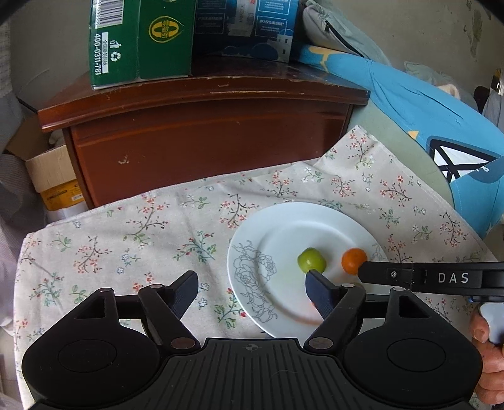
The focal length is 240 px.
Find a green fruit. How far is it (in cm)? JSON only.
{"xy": [310, 259], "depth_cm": 24.8}
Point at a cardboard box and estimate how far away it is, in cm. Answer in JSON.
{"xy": [256, 29], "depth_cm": 37.8}
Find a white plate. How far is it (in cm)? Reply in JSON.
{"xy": [266, 278], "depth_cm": 24.8}
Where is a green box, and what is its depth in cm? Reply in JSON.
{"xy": [139, 40], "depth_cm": 16.5}
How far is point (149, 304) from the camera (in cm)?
8.4
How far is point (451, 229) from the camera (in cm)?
25.4
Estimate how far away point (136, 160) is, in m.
0.270
